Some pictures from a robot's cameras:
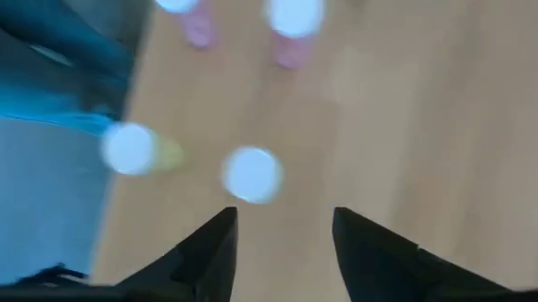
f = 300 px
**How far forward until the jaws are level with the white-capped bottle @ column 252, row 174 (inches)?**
1.7

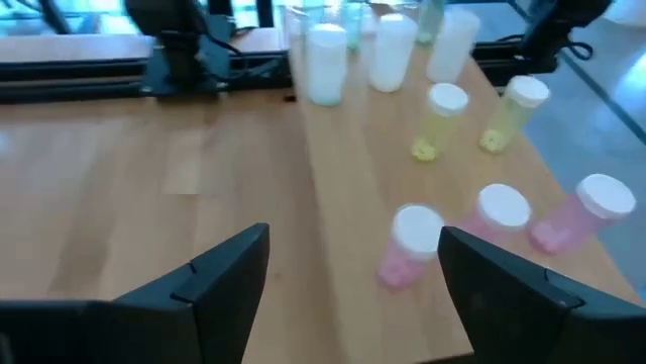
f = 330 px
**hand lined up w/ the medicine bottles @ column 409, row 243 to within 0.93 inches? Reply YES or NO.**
NO.

